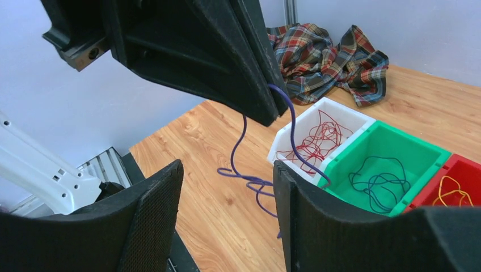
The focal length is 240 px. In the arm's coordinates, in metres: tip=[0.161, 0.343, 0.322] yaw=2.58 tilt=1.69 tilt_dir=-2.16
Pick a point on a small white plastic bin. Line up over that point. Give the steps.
Small white plastic bin: at (351, 119)
Where the gripper would land: below the image
Error right in the image ≈ 0.183 m
Error up in the image ≈ 0.283 m
Image right, in the arm's axes = (cos(yaw), sin(yaw)) = (cos(2.58), sin(2.58)) = (-0.846, 0.533)
Image up, in the arm's axes = (-sin(yaw), cos(yaw)) = (-0.533, -0.846)
Move = error right × image right + error up × image up = 0.183 × (-0.846, 0.533) + 0.283 × (-0.533, -0.846) = (-0.306, -0.142) m
Target = tip + move = (0.161, 0.343) + (-0.306, -0.142) = (-0.145, 0.201) m
Length of the move = √((-0.306)² + (-0.142)²) = 0.337 m
Lined up already (within 0.02 m)? 0.337 ≥ 0.02, so no
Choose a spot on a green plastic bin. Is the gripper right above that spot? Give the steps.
Green plastic bin: at (383, 141)
Where the gripper would land: below the image
Error right in the image ≈ 0.223 m
Error up in the image ≈ 0.226 m
Image right, in the arm's axes = (cos(yaw), sin(yaw)) = (cos(2.58), sin(2.58)) = (-0.846, 0.533)
Image up, in the arm's axes = (-sin(yaw), cos(yaw)) = (-0.533, -0.846)
Move = error right × image right + error up × image up = 0.223 × (-0.846, 0.533) + 0.226 × (-0.533, -0.846) = (-0.309, -0.072) m
Target = tip + move = (0.161, 0.343) + (-0.309, -0.072) = (-0.148, 0.271) m
Length of the move = √((-0.309)² + (-0.072)²) = 0.317 m
Lined up (within 0.02 m)? 0.317 ≥ 0.02, so no
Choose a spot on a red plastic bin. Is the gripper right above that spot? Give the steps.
Red plastic bin: at (460, 168)
Where the gripper would land: below the image
Error right in the image ≈ 0.293 m
Error up in the image ≈ 0.137 m
Image right, in the arm's axes = (cos(yaw), sin(yaw)) = (cos(2.58), sin(2.58)) = (-0.846, 0.533)
Image up, in the arm's axes = (-sin(yaw), cos(yaw)) = (-0.533, -0.846)
Move = error right × image right + error up × image up = 0.293 × (-0.846, 0.533) + 0.137 × (-0.533, -0.846) = (-0.321, 0.040) m
Target = tip + move = (0.161, 0.343) + (-0.321, 0.040) = (-0.160, 0.383) m
Length of the move = √((-0.321)² + 0.040²) = 0.323 m
Lined up (within 0.02 m)? 0.323 ≥ 0.02, so no
